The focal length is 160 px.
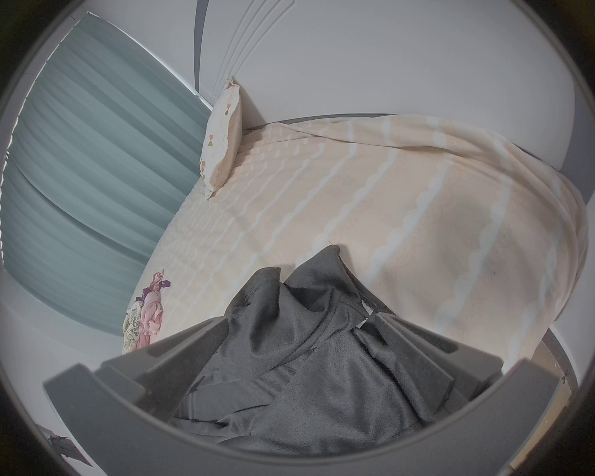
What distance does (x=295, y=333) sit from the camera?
129 millimetres

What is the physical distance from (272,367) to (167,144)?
1.671 meters

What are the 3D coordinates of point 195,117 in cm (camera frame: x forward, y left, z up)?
(103.2, 87.9, 103.8)

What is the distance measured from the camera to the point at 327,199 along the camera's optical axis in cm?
23.4

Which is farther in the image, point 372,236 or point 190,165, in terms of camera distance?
point 190,165

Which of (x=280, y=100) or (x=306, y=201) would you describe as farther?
(x=280, y=100)

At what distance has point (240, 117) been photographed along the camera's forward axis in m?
0.487

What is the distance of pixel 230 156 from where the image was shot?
1.708 feet

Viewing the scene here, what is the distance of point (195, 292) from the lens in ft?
1.078

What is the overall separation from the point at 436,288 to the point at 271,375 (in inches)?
7.05

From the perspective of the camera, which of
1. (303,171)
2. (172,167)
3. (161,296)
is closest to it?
(303,171)

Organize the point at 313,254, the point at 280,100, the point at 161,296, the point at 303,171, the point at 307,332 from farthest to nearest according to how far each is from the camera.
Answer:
the point at 161,296, the point at 280,100, the point at 303,171, the point at 313,254, the point at 307,332

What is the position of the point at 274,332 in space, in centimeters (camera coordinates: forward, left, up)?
(15.2, 2.3, -9.8)

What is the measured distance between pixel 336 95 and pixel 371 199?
0.731ft

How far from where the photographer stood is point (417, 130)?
149mm

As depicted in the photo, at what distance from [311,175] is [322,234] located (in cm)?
13.3

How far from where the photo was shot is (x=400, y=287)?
0.406ft

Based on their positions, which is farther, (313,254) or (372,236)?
(313,254)

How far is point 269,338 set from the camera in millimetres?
149

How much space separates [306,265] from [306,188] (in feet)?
0.505

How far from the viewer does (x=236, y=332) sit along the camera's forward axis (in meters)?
0.180

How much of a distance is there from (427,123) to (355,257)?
7.37 inches

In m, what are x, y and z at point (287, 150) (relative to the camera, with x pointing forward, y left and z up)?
(0.384, 0.026, 0.226)
